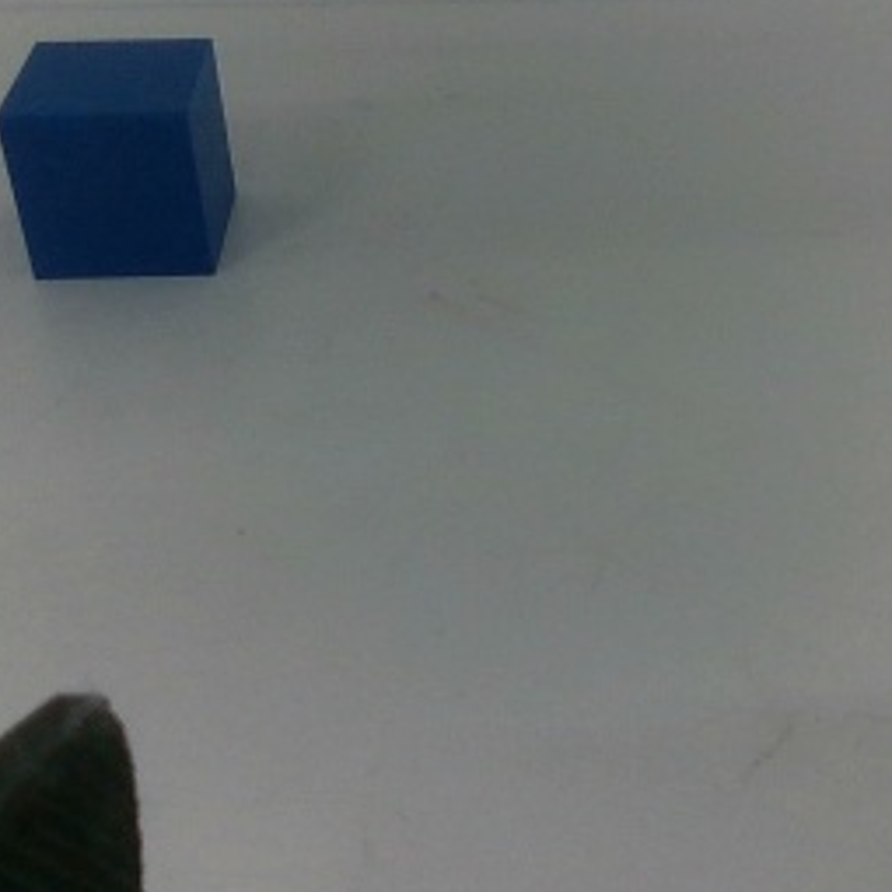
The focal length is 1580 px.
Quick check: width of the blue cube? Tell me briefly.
The blue cube has a width of 6.3cm.
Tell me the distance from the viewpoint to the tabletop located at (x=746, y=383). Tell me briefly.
From the lens, the tabletop is about 41.4cm away.
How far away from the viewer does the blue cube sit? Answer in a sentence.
In camera coordinates, the blue cube has a depth of 43.3cm.
